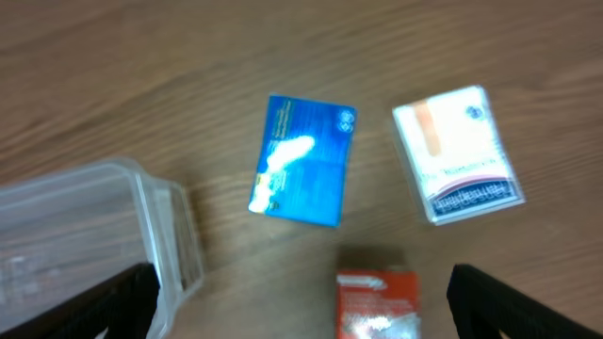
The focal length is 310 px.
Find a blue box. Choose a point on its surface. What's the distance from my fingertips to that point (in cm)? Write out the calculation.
Where the fingertips would meet: pixel (298, 280), depth ≈ 9.5 cm
Blue box: pixel (300, 177), depth ≈ 27.8 cm
Forward = object depth - fingertip depth = 27.8 - 9.5 = 18.3 cm
Right of the fingertips ≈ 0.1 cm
Down from the fingertips ≈ -2.6 cm
Total distance = sqrt(forward^2 + right^2 + down^2) = sqrt(18.3^2 + 0.1^2 + (-2.6)^2) = 18.5 cm
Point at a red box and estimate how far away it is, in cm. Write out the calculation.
Position in the image: (378, 293)
Edge pixels: (337, 304), (417, 304)
Size in the image = 417 - 337 = 80 px
Real size ≈ 6.8 cm
Distance = focal length * real size / size in the image = 310 * 6.8 / 80 = 26.4 cm
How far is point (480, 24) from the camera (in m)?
0.318
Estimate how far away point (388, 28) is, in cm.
32.2
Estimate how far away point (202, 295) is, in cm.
30.0
